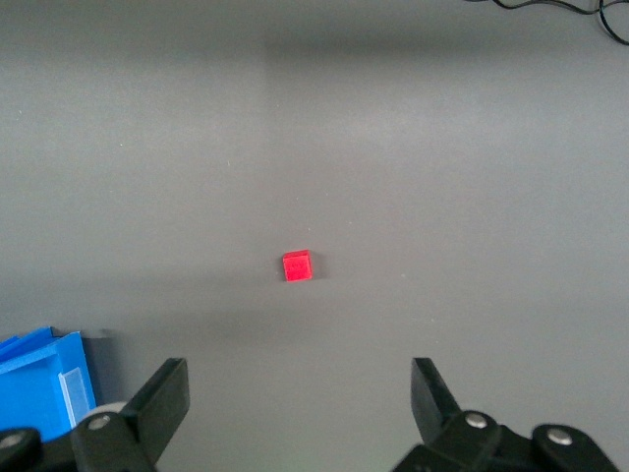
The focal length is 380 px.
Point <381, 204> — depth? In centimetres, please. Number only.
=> 56.0
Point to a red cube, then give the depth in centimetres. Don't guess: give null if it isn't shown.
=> <298, 266>, 54.2 cm
